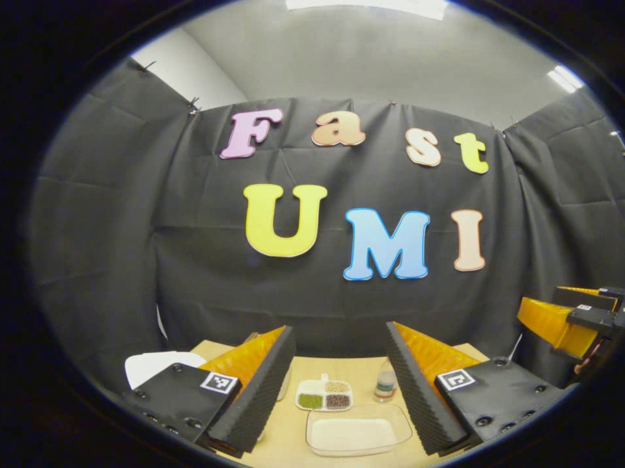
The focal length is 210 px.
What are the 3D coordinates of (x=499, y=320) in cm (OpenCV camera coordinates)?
(79.3, 43.3, 54.5)

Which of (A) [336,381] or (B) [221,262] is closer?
(A) [336,381]

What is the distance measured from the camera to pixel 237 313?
2.756 ft

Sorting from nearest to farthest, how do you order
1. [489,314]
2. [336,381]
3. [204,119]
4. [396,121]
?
[336,381], [489,314], [396,121], [204,119]

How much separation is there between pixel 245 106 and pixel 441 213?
1240mm

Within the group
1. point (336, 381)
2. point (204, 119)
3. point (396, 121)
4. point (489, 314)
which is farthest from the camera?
point (204, 119)

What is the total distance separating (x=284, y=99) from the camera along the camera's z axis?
3.091ft

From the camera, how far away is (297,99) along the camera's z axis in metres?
0.93

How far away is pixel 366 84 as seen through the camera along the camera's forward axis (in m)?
1.58

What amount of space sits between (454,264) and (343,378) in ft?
2.35

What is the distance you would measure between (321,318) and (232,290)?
1.362 ft

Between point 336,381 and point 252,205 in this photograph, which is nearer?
point 336,381

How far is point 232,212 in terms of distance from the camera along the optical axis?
2.885ft

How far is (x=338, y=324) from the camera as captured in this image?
0.80 metres

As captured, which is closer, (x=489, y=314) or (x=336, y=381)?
(x=336, y=381)

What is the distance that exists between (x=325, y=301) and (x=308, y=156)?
2.385 feet

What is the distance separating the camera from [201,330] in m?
0.84

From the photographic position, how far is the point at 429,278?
2.520 ft

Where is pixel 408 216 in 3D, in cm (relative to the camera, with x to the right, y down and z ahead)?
(40.2, -8.5, 80.4)

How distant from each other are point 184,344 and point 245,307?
21.29 inches

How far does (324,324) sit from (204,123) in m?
1.38

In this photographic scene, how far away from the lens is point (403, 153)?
83.6 cm

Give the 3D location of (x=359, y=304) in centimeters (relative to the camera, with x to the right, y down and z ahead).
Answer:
(19.1, 33.4, 79.9)
